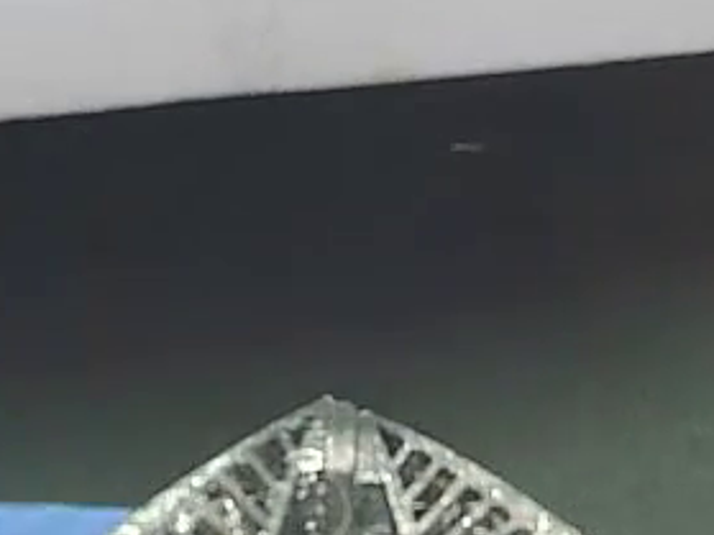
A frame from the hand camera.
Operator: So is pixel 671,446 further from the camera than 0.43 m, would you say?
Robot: No.
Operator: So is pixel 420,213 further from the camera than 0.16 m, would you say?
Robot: Yes.
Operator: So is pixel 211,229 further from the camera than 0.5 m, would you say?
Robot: No.
